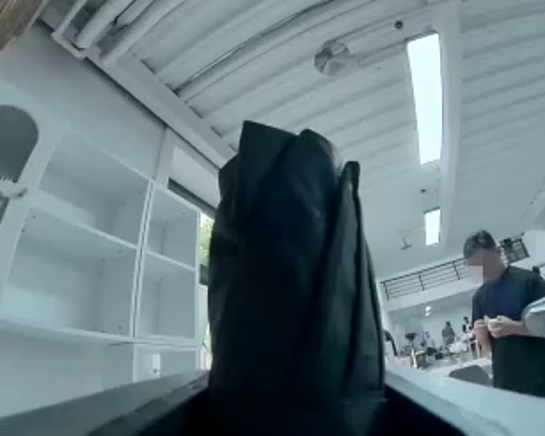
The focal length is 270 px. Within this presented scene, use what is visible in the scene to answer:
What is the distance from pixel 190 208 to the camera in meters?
1.239

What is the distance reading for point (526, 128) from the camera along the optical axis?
6.902ft

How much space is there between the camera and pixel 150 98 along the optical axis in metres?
1.565

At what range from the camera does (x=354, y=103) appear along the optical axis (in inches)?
77.48

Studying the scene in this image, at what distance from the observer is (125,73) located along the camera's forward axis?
1395 mm

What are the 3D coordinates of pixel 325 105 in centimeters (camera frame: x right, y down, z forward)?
(39.7, -87.6, 197.7)

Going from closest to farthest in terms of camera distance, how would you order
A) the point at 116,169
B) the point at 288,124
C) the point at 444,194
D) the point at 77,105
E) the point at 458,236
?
the point at 116,169, the point at 77,105, the point at 288,124, the point at 444,194, the point at 458,236

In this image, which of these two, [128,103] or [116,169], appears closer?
[116,169]

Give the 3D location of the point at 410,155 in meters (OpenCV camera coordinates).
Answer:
(1.385, -0.663, 2.485)

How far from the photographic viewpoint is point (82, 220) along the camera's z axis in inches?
38.38

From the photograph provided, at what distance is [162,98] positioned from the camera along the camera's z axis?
1.634 m

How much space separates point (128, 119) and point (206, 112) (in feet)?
2.014

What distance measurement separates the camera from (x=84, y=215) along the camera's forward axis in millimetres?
988

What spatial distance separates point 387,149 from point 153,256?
226.8cm

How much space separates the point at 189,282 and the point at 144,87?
4.006 ft

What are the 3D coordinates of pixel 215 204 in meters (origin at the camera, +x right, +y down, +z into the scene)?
(-0.518, -0.125, 2.439)

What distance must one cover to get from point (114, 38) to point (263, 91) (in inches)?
40.31

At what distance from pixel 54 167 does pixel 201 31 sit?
113.4cm

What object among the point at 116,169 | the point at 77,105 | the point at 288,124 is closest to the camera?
the point at 116,169

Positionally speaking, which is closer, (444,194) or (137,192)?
(137,192)

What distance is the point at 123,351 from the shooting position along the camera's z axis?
0.762 m

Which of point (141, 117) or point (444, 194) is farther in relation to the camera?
point (444, 194)

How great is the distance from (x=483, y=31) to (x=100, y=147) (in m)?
2.387
